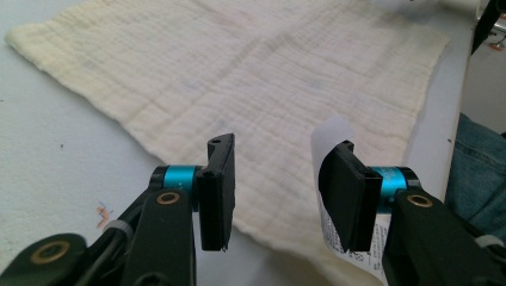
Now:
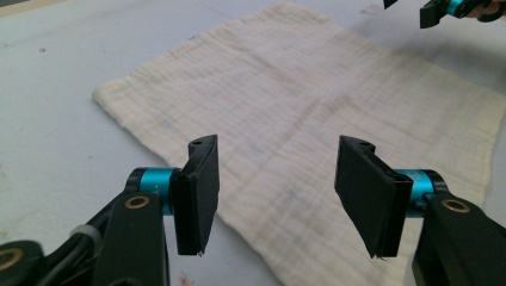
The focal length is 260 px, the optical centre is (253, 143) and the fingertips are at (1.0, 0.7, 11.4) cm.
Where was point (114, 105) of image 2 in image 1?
[31, 48]
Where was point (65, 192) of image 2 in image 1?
out of view
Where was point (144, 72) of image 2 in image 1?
[70, 16]
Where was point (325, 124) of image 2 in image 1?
[264, 61]
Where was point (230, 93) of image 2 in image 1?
[166, 36]
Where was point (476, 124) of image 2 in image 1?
[416, 59]
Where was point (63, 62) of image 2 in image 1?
out of view
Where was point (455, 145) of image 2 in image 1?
[394, 78]
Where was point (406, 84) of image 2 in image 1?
[351, 25]
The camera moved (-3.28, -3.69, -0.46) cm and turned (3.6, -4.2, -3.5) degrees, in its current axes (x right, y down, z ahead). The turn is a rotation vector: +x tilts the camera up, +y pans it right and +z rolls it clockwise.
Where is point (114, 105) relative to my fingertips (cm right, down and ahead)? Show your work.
Match in image 1: (31, 48)
Lens distortion: small
Corrected for the turn = (31, 48) rotated by (-3.6, 4.2, 3.5) degrees = (71, 59)
Parallax in y = 59 - 105 = -46 px
Pixels from centre = 59 - 143 = -84 px
Depth = (focal length × move down - pixels from centre × move ahead) / parallax = (260 × (-3.69) - (-84) × (-0.46)) / (-46) = (-959.4 - 38.64) / (-46) = -998.04 / (-46) = 21.7 cm
Right of the camera = (x - centre x) × depth / focal length = (114 - 253) × 21.7 / 260 = -11.6 cm
Down from the camera = (y - centre y) × depth / focal length = (105 - 143) × 21.7 / 260 = -3.2 cm
From the fingertips = (right, down, depth) - fingertips = (-11.6, -3.2, 21.7) - (1.0, 0.7, 11.4) = (-12.6, -3.9, 10.3) cm
Between the fingers? no
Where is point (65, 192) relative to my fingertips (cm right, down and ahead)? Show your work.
Match in image 1: out of view, so can't triangulate
Depth ≈ 16.4 cm
Right of the camera ≈ -12.0 cm
Down from the camera ≈ 3.2 cm
From the fingertips = (right, down, depth) - fingertips = (-12.0, 3.2, 16.4) - (1.0, 0.7, 11.4) = (-13.0, 2.5, 5.0) cm
Between the fingers? no
